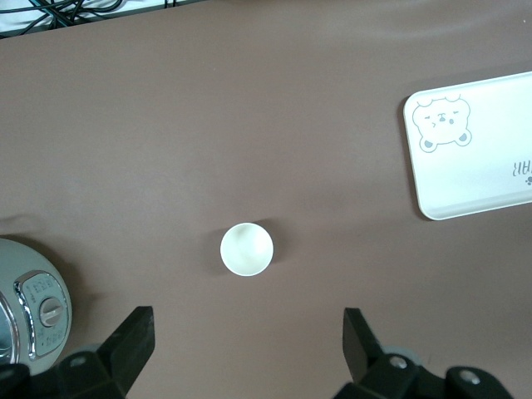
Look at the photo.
How long is a straight line from the fingertips to the cup @ (x=246, y=248) in inches? No need to be exact.
=> 15 inches
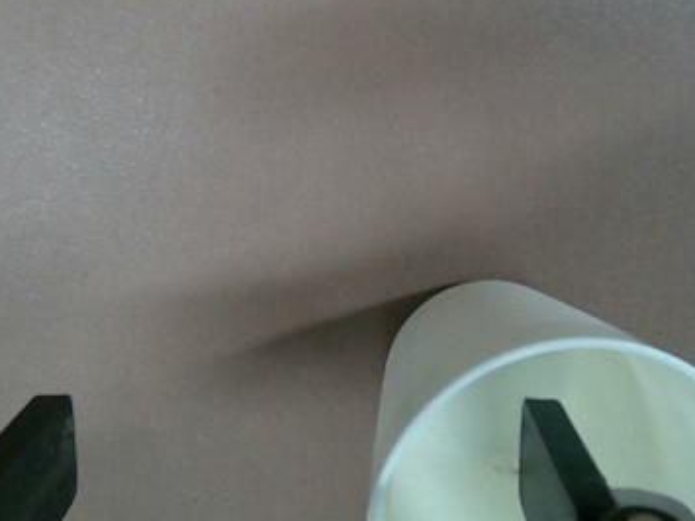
How long is a straight line from the fingertips to the tipped cup @ (x=494, y=351) in inches? No need to be exact.
=> 2 inches
